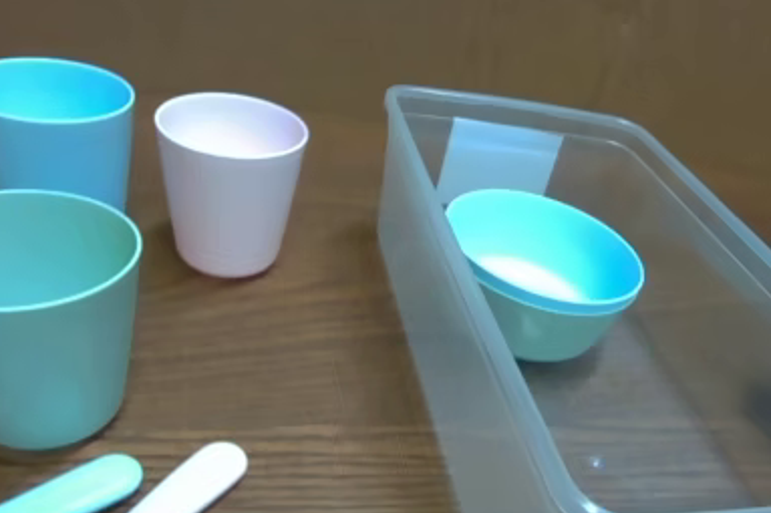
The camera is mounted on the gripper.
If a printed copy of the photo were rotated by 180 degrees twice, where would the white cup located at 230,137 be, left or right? left
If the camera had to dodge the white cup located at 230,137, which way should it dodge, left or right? right
